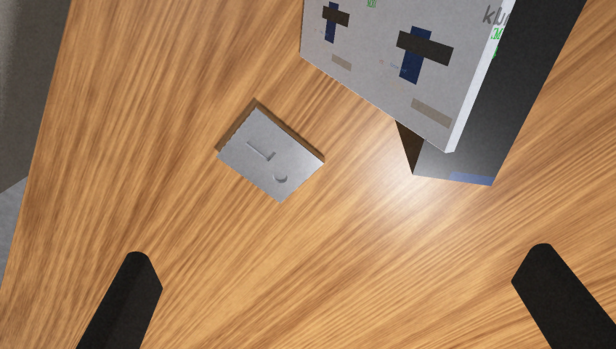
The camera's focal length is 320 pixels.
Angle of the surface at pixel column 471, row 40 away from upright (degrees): 30
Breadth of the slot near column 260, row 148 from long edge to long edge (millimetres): 13
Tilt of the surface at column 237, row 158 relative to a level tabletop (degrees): 0
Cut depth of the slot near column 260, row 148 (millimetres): 4
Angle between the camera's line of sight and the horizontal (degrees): 57
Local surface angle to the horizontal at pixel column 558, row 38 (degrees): 0
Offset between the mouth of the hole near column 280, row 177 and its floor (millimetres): 4
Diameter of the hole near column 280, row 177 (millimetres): 16
